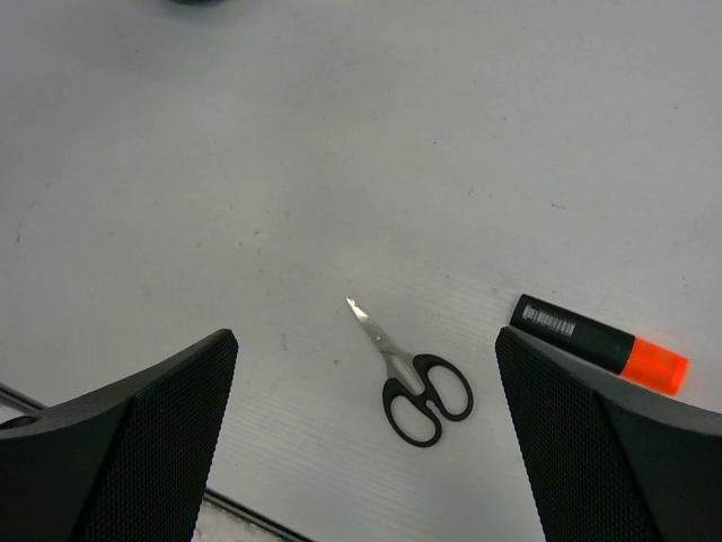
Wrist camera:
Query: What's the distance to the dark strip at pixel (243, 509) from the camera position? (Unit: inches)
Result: 12.0 inches.
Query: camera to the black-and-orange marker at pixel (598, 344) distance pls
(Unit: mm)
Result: 278 millimetres.
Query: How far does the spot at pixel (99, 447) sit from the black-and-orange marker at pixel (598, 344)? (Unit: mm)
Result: 278 millimetres.
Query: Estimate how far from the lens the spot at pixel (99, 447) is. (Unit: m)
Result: 0.076 metres.
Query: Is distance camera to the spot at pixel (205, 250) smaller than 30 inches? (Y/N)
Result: Y.
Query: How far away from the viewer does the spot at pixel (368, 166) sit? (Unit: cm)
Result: 35.4 centimetres.
